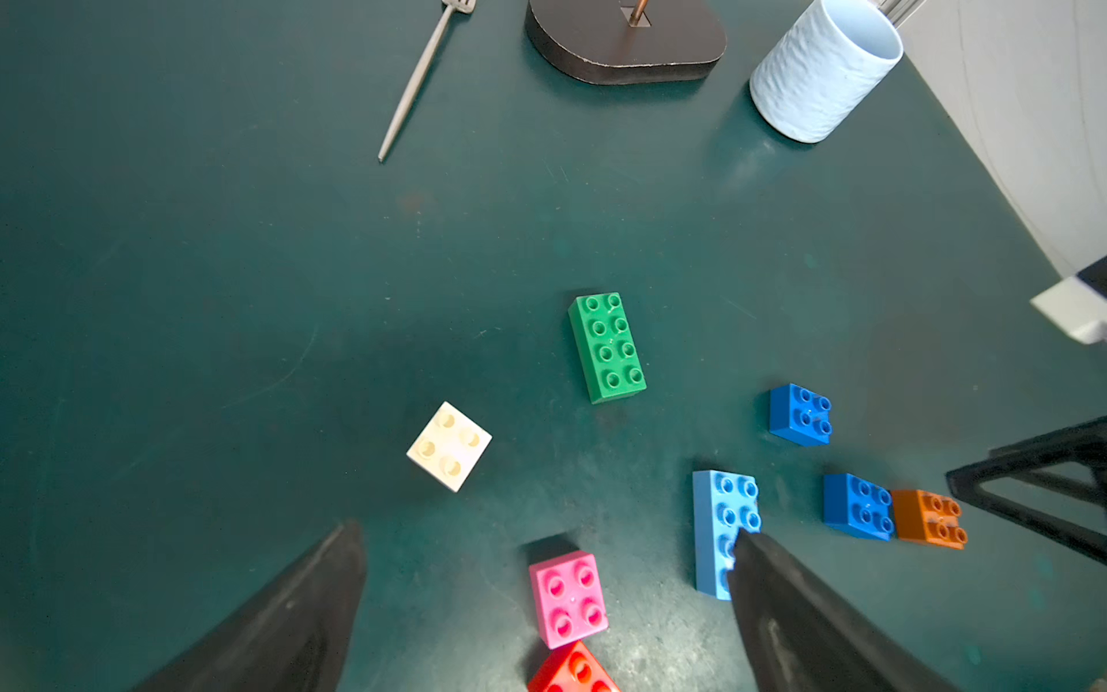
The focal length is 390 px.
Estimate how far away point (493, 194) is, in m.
0.282
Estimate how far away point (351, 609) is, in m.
0.093
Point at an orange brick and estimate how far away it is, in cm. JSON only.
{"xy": [929, 518], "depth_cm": 25.6}
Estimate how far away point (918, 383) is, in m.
0.325
